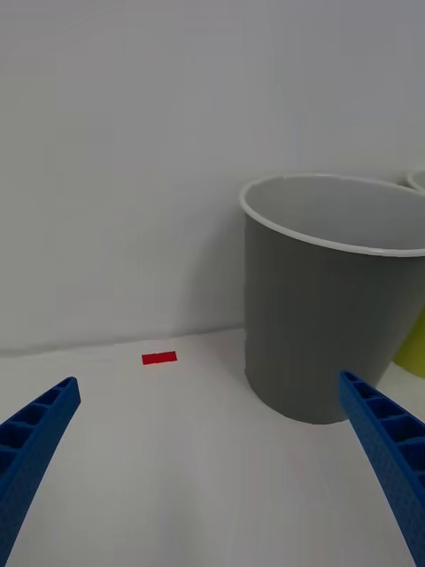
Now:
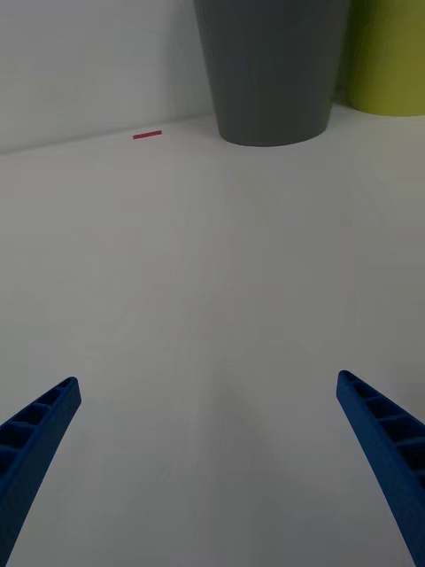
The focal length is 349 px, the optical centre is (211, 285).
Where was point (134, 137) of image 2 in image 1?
[143, 358]
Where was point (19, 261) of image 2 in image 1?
out of view
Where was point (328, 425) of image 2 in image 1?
out of view
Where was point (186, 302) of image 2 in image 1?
out of view
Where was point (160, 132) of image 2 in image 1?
[174, 356]
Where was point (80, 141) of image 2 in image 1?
[77, 351]
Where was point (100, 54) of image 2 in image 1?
[120, 275]
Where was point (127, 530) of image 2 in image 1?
out of view
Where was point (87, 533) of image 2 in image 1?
out of view
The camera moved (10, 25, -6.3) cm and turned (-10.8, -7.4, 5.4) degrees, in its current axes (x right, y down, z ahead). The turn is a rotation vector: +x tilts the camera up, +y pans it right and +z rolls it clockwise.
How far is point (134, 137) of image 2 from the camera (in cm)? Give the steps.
In image 1: (143, 358)
Lens distortion: small
Corrected for the turn = (143, 358) rotated by (10.8, 7.4, -5.4) degrees = (194, 294)
Disparity in y = 294 - 137 = 157 px
Pixels from centre = 294 - 285 = 9 px
Depth = (focal length · move down - pixels from centre · move ahead) / disparity = (349 · 25 - 9 · (-6.3)) / 157 = (8725 - (-56.7)) / 157 = 8781.7 / 157 = 55.9 cm
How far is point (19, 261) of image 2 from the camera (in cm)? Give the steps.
In image 1: out of view, so can't triangulate
Estimated depth ≈ 32.2 cm
